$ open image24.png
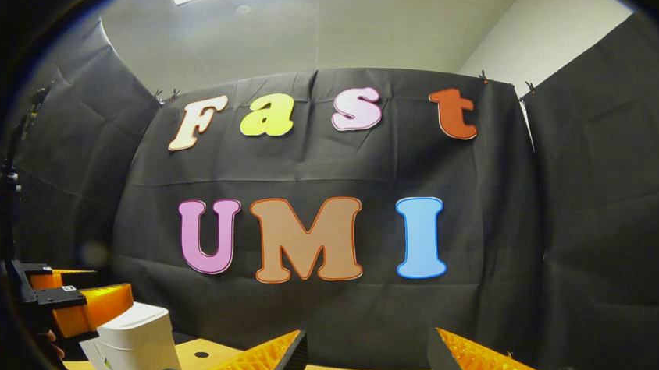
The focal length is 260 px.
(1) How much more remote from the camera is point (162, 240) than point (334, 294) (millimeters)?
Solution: approx. 107 mm
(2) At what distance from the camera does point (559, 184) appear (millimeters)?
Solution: approx. 609 mm
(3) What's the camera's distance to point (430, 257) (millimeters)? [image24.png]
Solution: approx. 689 mm
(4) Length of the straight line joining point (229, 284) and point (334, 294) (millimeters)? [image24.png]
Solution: approx. 374 mm
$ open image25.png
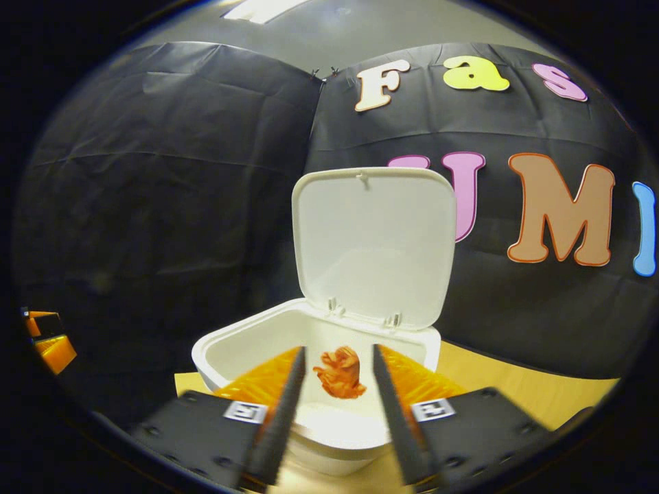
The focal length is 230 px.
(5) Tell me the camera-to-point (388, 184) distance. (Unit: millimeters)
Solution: approx. 222 mm
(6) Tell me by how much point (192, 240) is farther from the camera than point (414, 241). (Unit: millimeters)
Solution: approx. 646 mm
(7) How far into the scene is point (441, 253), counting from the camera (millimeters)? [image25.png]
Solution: approx. 208 mm
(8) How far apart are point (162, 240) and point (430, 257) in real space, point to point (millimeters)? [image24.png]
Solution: approx. 959 mm
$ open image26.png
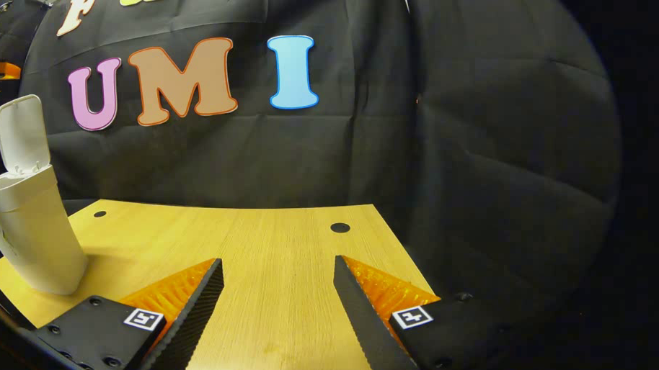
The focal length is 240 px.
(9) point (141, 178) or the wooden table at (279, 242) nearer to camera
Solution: the wooden table at (279, 242)
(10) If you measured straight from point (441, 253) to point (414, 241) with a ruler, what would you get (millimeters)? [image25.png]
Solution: approx. 31 mm
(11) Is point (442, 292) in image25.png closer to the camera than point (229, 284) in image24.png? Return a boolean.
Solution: true
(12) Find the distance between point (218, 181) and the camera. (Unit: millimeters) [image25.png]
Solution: approx. 873 mm
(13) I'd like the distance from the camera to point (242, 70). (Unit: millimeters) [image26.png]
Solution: approx. 619 mm
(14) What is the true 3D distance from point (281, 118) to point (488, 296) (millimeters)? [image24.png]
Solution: approx. 1032 mm
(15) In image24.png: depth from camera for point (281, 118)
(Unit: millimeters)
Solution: approx. 993 mm
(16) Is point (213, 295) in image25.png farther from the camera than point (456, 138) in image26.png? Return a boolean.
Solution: true
